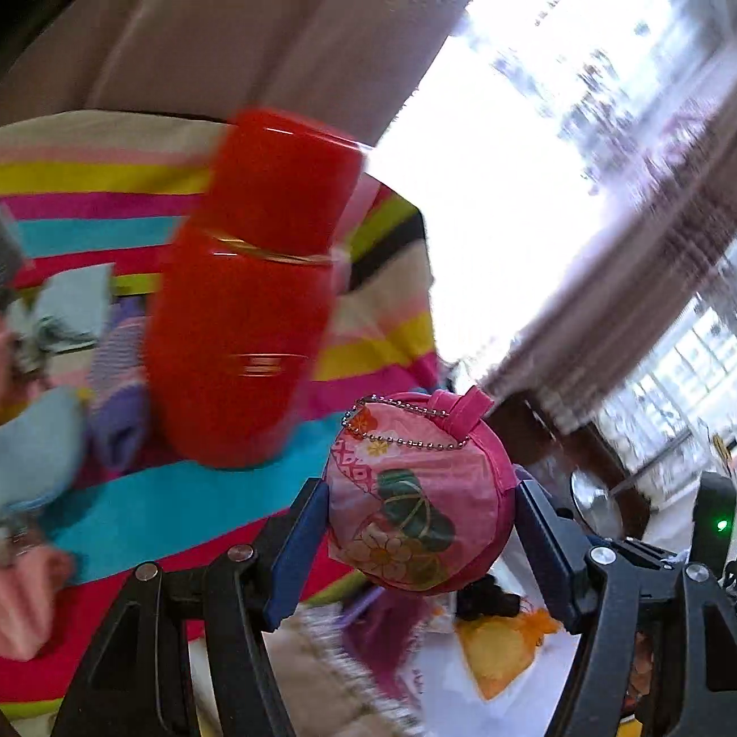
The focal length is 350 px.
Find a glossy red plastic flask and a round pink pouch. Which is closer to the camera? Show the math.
Glossy red plastic flask: pixel (246, 289), depth ≈ 15.0 cm
Round pink pouch: pixel (416, 492), depth ≈ 10.4 cm
Comparison: 10.4 < 15.0
Answer: round pink pouch
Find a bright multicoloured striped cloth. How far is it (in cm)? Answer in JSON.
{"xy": [170, 509], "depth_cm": 18.7}
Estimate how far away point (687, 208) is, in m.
1.111
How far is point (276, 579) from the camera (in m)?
0.069
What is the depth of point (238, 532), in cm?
20.7
